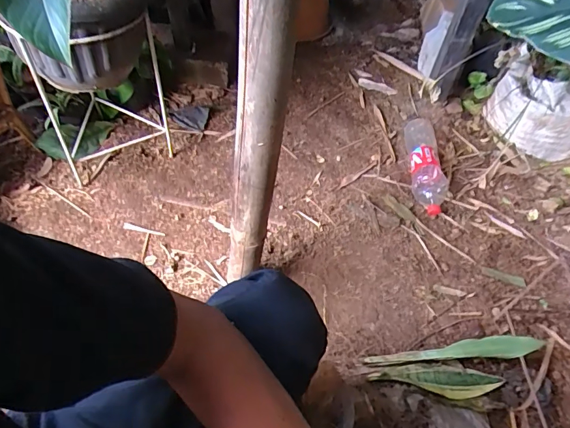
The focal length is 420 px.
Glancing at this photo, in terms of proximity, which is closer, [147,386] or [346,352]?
[147,386]

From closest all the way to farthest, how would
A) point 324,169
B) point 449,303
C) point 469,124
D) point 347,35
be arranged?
point 449,303 → point 324,169 → point 469,124 → point 347,35

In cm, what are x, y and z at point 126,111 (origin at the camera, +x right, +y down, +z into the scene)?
(-43.2, -27.8, 113.4)

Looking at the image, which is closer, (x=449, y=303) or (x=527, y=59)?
(x=449, y=303)

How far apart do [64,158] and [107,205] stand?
19.4 centimetres

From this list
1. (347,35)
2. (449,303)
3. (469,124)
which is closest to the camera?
(449,303)

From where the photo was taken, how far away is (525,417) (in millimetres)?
794

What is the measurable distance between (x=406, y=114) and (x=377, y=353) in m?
0.814

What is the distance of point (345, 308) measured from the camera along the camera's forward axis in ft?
3.032

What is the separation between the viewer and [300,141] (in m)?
1.255

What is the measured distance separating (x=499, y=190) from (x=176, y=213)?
0.890 meters

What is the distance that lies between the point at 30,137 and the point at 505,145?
1.293 metres

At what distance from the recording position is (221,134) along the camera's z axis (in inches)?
48.45

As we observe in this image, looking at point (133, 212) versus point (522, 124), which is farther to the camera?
point (522, 124)

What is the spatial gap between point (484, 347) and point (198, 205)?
2.361ft

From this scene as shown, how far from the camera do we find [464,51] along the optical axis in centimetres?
120.6

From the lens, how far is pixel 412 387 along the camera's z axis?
812 mm

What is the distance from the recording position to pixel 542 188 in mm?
1194

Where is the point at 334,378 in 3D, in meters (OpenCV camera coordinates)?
(0.078, 0.262, 0.660)

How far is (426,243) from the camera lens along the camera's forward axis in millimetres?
1059

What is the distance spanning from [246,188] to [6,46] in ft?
3.027

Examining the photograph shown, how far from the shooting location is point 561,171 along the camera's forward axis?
1.234m

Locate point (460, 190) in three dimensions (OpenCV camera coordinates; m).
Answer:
(0.504, -0.068, 1.191)
